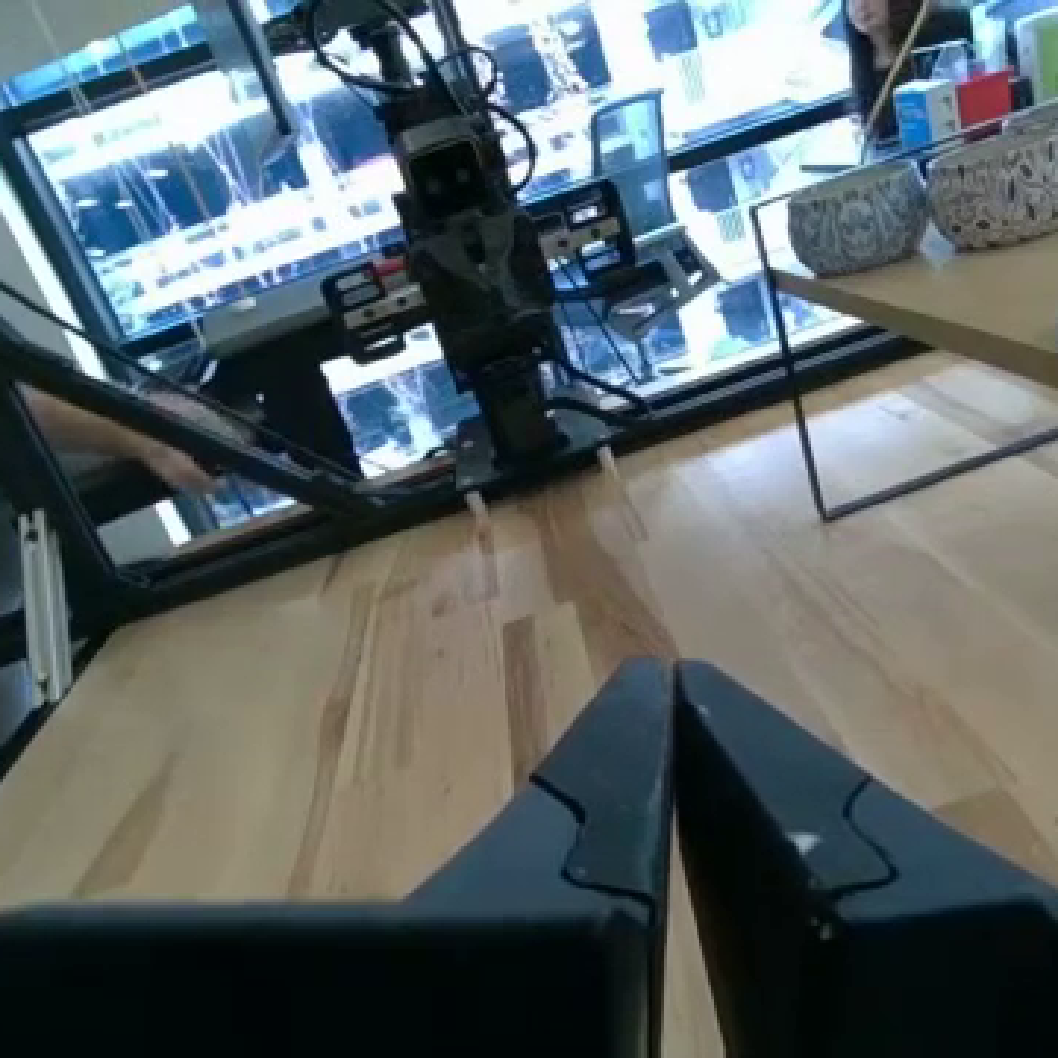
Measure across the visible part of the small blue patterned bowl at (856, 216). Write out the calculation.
Real size ≈ 6.2 cm
Opposite edges: (791, 243), (925, 199)
Apparent size = √((925 - 791)² + (243 - 199)²) = 141 px
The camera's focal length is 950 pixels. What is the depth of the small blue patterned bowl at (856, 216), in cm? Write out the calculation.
Distance from the camera = focal length · real size / apparent size = 950 · 6.2 / 141 = 41.8 cm
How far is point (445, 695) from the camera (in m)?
0.508
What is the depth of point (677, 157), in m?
3.655
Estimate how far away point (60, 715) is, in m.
0.646
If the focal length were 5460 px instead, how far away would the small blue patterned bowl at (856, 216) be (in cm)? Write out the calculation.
Distance from the camera = focal length · real size / apparent size = 5460 · 6.2 / 141 = 240.1 cm
